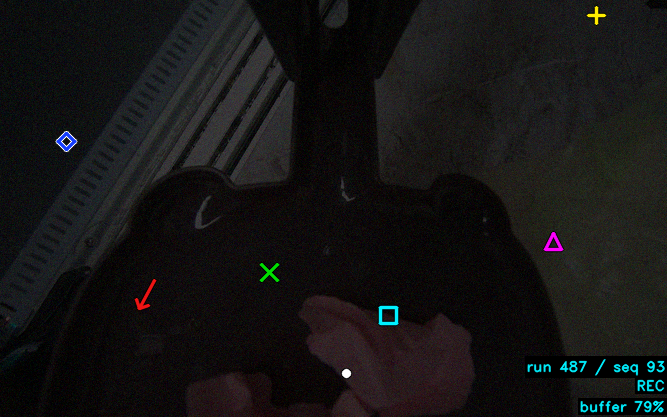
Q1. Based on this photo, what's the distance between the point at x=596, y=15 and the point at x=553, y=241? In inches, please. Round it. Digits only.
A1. 20

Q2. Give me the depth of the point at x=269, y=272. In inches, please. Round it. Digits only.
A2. 3

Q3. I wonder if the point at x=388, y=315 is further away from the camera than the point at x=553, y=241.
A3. Nope.

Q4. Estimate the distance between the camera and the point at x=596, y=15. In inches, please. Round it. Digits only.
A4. 15

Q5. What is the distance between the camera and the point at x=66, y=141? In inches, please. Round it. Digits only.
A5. 10

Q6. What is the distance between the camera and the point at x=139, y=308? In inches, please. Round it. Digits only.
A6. 3

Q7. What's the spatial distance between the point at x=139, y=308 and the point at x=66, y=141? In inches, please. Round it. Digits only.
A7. 12

